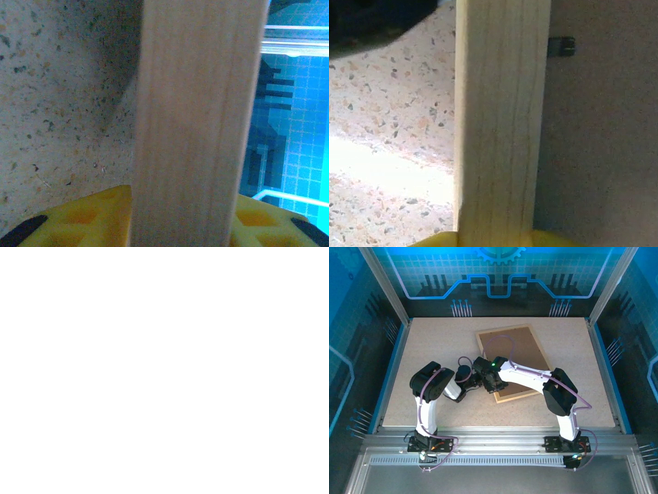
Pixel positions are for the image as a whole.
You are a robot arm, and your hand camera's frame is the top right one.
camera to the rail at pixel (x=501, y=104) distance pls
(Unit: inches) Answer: 3.3
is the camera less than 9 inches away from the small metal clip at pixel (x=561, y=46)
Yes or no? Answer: Yes
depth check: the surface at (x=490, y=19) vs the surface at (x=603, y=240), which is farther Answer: surface at (x=603, y=240)
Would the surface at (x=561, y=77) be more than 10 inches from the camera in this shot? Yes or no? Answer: No
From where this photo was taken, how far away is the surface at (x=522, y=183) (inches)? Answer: 3.6
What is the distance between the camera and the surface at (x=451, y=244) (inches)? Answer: 3.3
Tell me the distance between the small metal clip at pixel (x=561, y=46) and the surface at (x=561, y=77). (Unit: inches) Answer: 0.5
